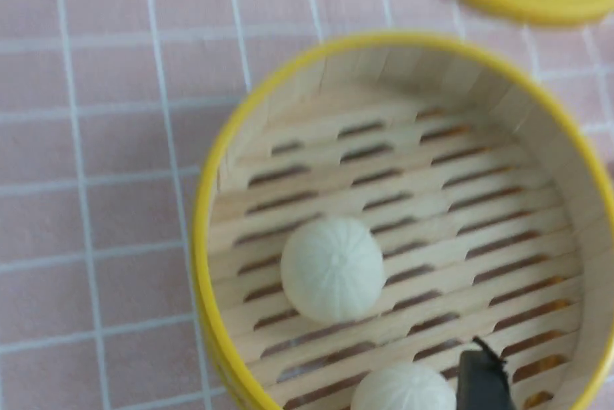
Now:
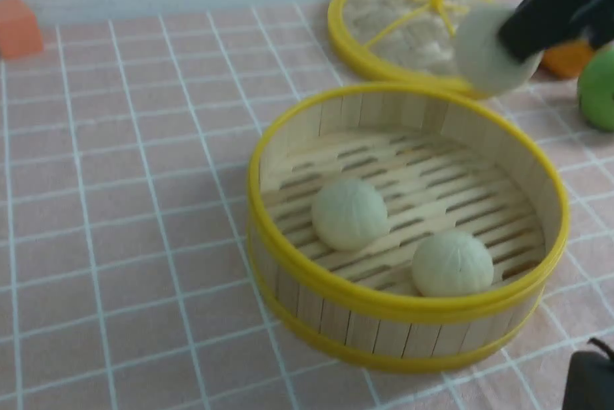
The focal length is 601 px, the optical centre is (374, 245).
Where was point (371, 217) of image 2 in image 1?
[358, 296]
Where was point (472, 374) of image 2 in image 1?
out of view
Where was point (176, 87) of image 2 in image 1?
out of view
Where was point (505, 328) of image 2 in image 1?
out of view
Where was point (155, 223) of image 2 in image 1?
[76, 200]
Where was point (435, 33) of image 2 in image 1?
out of view
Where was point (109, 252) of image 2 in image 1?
[9, 244]
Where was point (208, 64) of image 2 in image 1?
out of view
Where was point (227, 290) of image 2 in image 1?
[159, 326]
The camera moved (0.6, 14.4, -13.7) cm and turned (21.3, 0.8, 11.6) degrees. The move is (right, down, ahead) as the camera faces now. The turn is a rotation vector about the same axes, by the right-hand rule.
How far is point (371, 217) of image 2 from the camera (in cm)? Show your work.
Same point in image 1: (358, 296)
Lens distortion: small
Corrected for the turn = (358, 296) rotated by (-21.3, -0.8, -11.6) degrees = (384, 542)
Parallax in y = 542 − 217 = 325 px
Pixels from centre = 542 − 245 = 297 px
Depth = (focal length × move down − pixels from centre × move ahead) / parallax = (601 × 14.4 − 297 × (-13.7)) / 325 = (8654.4 − (-4068.9)) / 325 = 12723.3 / 325 = 39.1 cm
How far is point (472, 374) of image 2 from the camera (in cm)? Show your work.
Same point in image 1: out of view, so can't triangulate
Depth ≈ 39.4 cm
